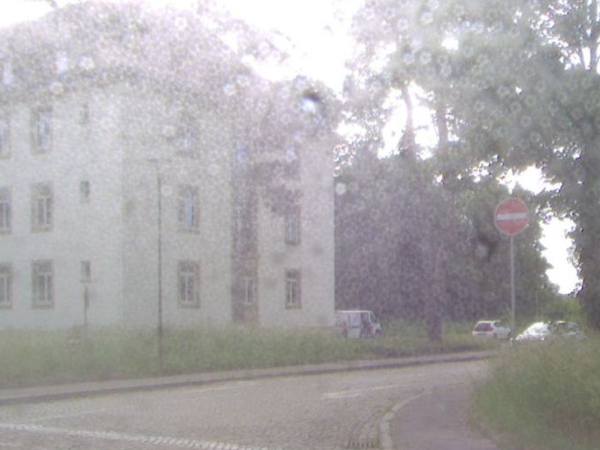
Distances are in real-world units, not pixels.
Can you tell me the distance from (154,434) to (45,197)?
33360 mm

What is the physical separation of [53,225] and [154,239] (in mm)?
5145

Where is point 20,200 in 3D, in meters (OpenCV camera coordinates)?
(-13.21, -1.04, 44.60)

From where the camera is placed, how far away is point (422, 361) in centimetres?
3121

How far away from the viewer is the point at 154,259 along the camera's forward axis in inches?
1639

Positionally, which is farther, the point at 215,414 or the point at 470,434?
the point at 215,414

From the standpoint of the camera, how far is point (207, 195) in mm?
44786

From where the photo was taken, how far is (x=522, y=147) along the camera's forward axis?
58.4ft

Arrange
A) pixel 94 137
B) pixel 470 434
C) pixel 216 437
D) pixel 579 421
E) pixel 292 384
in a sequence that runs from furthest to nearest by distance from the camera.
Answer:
pixel 94 137 → pixel 292 384 → pixel 216 437 → pixel 470 434 → pixel 579 421

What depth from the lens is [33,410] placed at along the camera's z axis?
15.6m

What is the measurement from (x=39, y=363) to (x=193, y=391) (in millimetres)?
4469

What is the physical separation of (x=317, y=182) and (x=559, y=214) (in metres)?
32.1

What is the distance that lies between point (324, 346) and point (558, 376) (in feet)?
70.4

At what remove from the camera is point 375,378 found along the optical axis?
76.8 ft

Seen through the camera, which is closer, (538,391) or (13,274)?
(538,391)

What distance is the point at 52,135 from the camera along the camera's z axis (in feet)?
142

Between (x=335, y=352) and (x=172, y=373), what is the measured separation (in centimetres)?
845

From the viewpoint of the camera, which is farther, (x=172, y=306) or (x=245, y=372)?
(x=172, y=306)

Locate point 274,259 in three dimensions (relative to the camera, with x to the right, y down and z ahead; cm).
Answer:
(-133, 186, 4879)

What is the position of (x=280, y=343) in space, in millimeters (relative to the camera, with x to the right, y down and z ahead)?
(-592, 3751, 28874)

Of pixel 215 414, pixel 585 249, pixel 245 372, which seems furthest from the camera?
pixel 245 372

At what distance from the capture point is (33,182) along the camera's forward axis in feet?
145

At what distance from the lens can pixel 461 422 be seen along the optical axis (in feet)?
40.3
